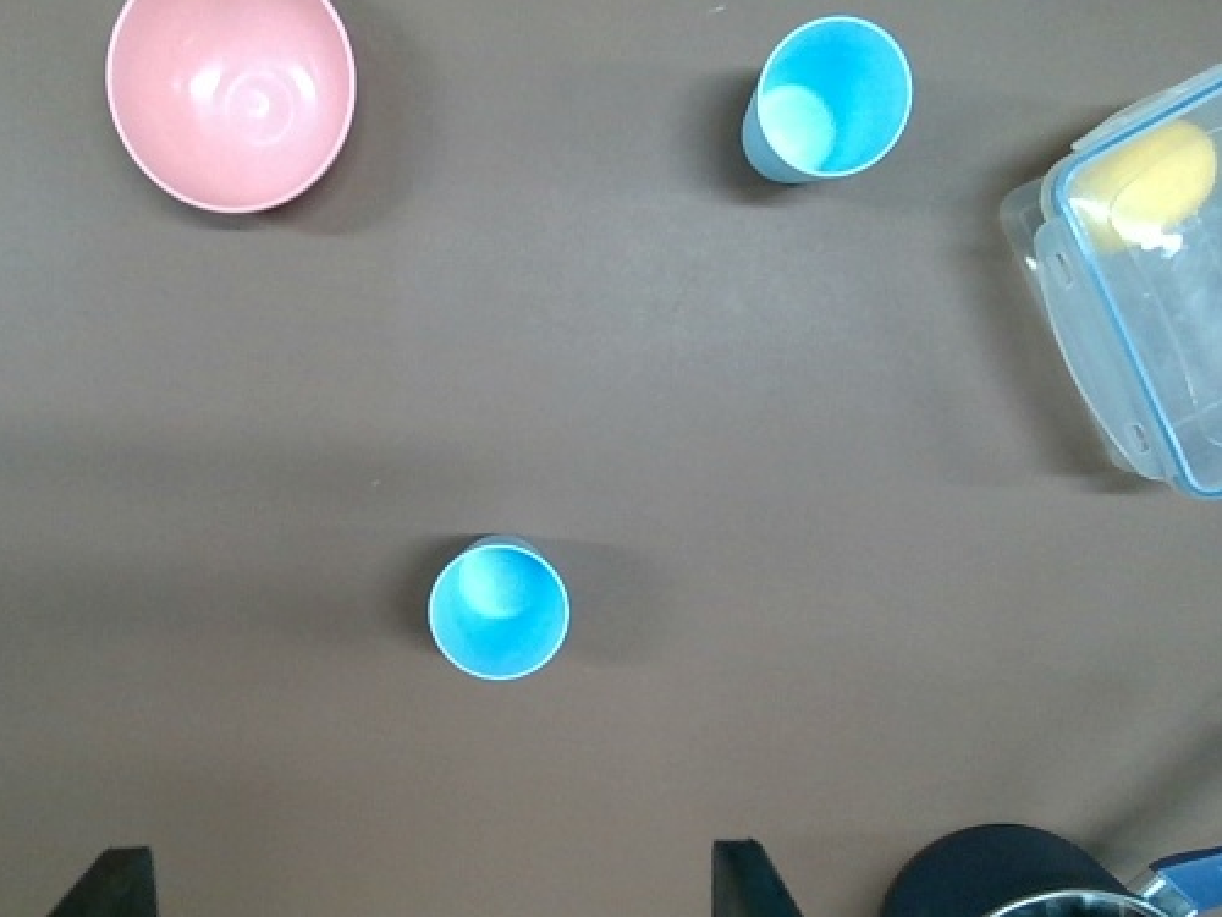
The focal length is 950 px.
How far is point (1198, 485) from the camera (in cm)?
51.2
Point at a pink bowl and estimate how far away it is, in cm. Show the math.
Pixel: (230, 55)
Edge pixels: (106, 79), (355, 79)
Size in pixels = 355 - 106 = 249 px
Physical size ≈ 13.7 cm
Distance from the camera = focal length × physical size / size in pixels = 950 × 13.7 / 249 = 52.3 cm
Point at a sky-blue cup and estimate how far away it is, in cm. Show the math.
Pixel: (832, 96)
Edge pixels: (828, 18), (828, 177)
Size in pixels = 177 - 18 = 159 px
Physical size ≈ 8.4 cm
Distance from the camera = focal length × physical size / size in pixels = 950 × 8.4 / 159 = 50.2 cm
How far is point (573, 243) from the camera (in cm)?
56.8
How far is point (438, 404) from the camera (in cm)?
58.7
